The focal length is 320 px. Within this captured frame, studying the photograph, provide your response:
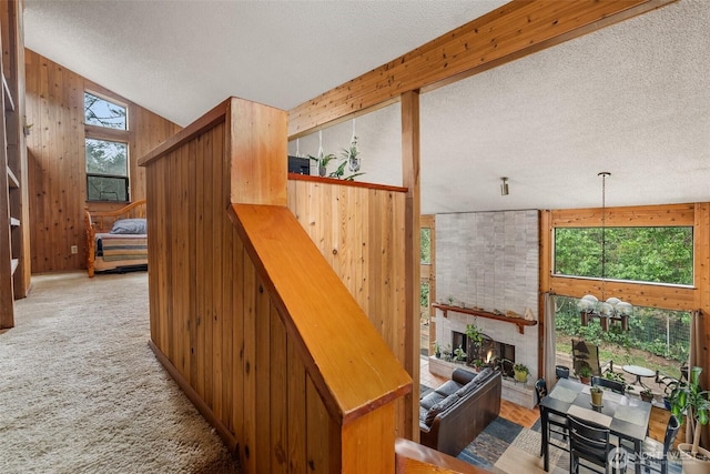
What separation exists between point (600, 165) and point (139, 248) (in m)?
6.12

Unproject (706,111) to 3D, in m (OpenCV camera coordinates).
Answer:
(2.88, -1.03, 2.64)

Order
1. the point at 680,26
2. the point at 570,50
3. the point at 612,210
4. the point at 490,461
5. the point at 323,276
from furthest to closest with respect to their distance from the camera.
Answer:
the point at 612,210, the point at 490,461, the point at 570,50, the point at 680,26, the point at 323,276

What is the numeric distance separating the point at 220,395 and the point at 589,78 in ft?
10.9

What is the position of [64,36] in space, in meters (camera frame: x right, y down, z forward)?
(-3.49, -2.42, 3.87)

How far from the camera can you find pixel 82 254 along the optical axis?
5176 mm

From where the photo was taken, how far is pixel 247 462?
3.01 feet

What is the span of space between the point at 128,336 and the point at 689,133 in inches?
190

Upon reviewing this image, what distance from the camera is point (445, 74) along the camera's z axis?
256 centimetres

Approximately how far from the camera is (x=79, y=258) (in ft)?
16.9

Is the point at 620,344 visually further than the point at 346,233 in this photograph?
Yes

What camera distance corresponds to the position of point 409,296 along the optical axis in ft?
8.61

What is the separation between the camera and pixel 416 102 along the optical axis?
2861 millimetres

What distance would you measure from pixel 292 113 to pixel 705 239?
6.38 m

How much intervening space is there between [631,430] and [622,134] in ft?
11.2

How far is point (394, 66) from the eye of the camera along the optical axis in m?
2.95

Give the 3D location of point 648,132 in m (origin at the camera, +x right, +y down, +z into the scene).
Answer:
(2.81, -1.00, 3.08)

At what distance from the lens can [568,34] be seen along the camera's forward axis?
2020mm

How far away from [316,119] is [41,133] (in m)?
4.28

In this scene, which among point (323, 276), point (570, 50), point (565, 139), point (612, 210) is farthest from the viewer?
point (612, 210)

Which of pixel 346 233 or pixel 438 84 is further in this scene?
pixel 438 84

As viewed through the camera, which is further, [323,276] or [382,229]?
[382,229]

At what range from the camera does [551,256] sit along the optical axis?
20.5 ft
